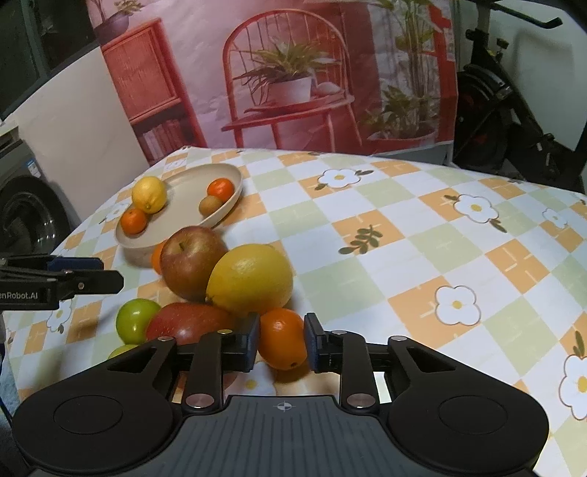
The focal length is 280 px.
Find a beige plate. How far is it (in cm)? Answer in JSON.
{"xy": [186, 188], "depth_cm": 41.2}
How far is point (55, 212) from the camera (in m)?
0.948
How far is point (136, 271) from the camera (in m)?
0.300
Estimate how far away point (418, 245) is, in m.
0.233
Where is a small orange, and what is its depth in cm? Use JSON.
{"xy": [282, 346], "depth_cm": 13.6}
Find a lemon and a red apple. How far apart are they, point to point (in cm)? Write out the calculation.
Lemon: pixel (251, 277), depth ≈ 18.3 cm
Red apple: pixel (190, 254), depth ≈ 21.0 cm
Difference across the image ≈ 5.5 cm
Depth difference = 21.0 - 18.3 = 2.7 cm
Distance = sqrt(difference across the image^2 + depth difference^2) = sqrt(5.5^2 + 2.7^2) = 6.1 cm
